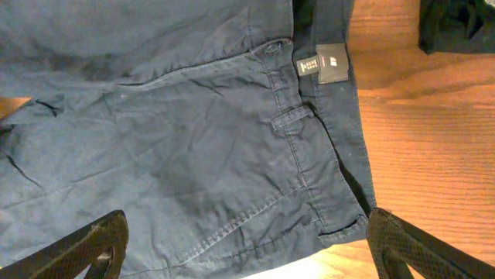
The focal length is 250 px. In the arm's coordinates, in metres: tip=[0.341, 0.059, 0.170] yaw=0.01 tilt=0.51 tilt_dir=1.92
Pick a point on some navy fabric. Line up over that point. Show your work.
Navy fabric: at (172, 130)
Where the gripper would land: (276, 178)
Gap right in the picture ≈ -0.121 m
Gap up in the picture ≈ 0.053 m
Picture right, in the arm's axes = (cos(yaw), sin(yaw)) = (cos(0.01), sin(0.01)) = (1.000, 0.010)
Picture up, in the arm's axes = (-sin(yaw), cos(yaw)) = (-0.010, 1.000)
Move = gap right · picture right + gap up · picture up = -0.121 · (1.000, 0.010) + 0.053 · (-0.010, 1.000) = (-0.122, 0.052) m
Goal = tip + move = (0.341, 0.059) + (-0.122, 0.052) = (0.219, 0.111) m
Distance to move = √((-0.122)² + 0.052²) = 0.133 m
Lined up to begin with (within 0.02 m)? 0.133 ≥ 0.02, so no
